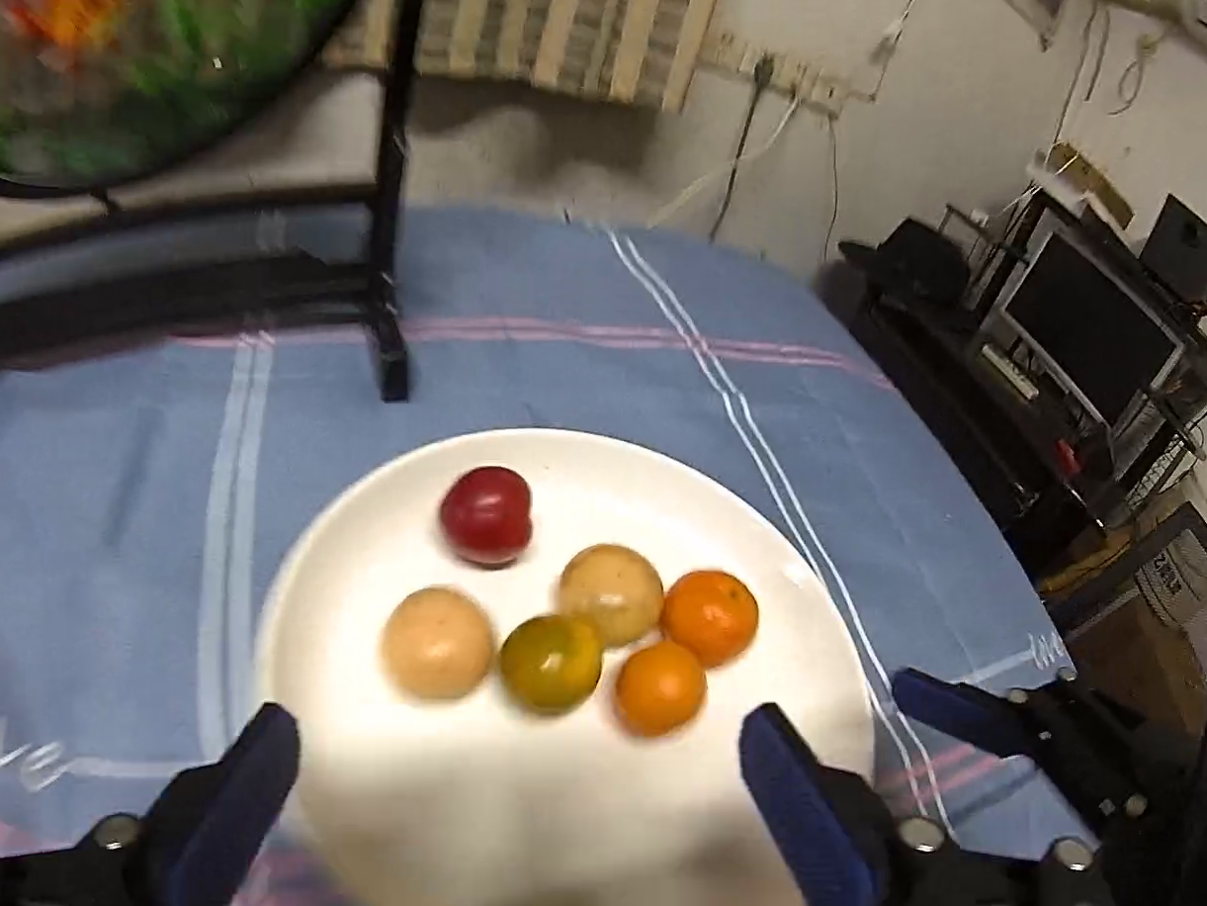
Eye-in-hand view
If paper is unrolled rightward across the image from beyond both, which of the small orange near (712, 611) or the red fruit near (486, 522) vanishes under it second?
The small orange
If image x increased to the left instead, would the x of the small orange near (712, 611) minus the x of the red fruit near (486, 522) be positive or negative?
Negative
